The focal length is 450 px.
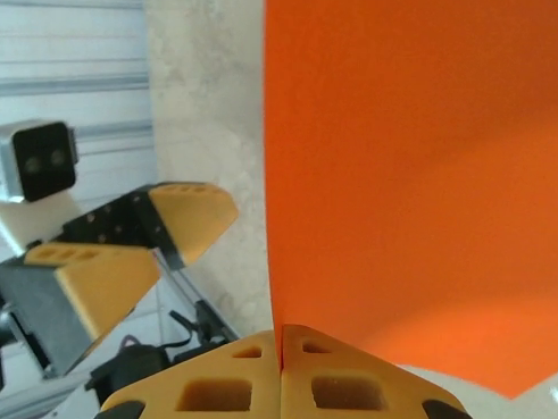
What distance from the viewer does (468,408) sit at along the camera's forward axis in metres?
0.252

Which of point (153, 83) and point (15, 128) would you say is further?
point (153, 83)

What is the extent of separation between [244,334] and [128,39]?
0.436 meters

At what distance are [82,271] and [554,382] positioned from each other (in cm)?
21.6

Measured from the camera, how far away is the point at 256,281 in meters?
0.457

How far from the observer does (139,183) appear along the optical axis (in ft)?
2.338

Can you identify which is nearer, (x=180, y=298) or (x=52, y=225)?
(x=52, y=225)

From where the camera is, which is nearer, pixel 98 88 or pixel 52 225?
pixel 52 225

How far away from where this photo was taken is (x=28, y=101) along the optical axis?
59.5 cm

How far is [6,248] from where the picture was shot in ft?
2.141

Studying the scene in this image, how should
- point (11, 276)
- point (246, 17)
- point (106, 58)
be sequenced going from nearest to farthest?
point (11, 276) < point (246, 17) < point (106, 58)

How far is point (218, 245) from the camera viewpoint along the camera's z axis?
1.728 feet

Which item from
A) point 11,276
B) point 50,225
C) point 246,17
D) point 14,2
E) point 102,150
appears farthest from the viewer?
point 102,150

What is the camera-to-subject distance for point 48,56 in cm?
58.6

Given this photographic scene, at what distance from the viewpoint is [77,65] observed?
60.7 centimetres

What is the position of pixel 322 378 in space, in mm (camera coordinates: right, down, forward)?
(7, 27, 72)

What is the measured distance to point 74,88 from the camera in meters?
0.616

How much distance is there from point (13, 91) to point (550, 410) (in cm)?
65.4

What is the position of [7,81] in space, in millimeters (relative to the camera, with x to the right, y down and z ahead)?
(-355, -168, 574)

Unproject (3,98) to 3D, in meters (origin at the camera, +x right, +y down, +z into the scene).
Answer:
(-0.362, -0.147, 0.580)

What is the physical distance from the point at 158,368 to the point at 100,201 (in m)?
0.320

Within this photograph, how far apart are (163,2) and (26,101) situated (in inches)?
9.21
